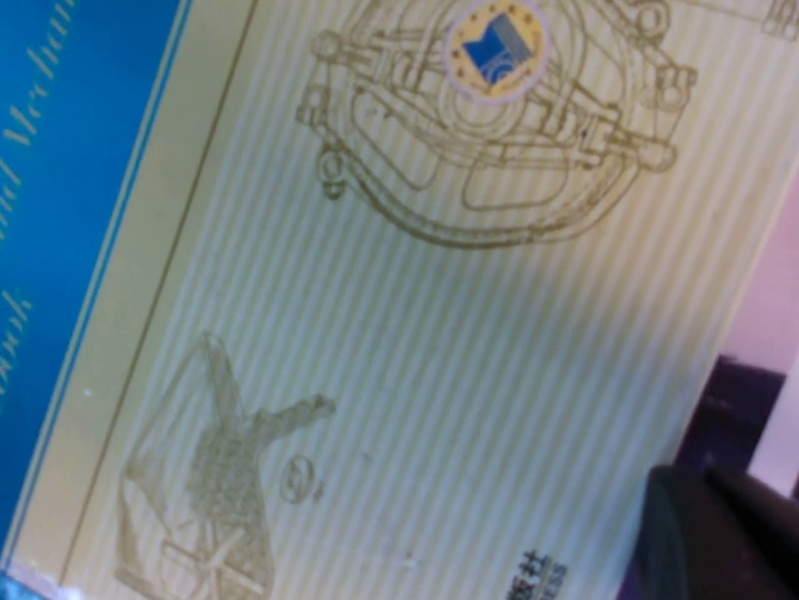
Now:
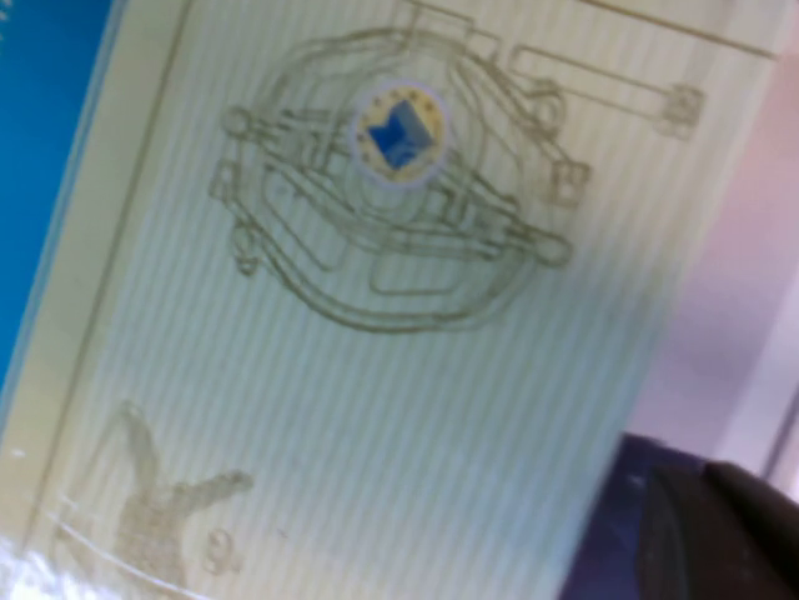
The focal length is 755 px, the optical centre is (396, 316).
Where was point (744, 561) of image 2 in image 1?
on the gripper
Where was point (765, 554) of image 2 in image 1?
on the gripper
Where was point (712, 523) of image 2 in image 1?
on the gripper
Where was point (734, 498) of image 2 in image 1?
on the gripper
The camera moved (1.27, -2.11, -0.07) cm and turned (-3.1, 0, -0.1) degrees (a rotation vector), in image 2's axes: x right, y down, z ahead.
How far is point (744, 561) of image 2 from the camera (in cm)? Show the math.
In image 1: it moves with the camera, so can't triangulate
Estimated depth: about 8.5 cm
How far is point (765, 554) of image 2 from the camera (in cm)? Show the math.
In image 1: it moves with the camera, so can't triangulate
Estimated depth: about 8.8 cm
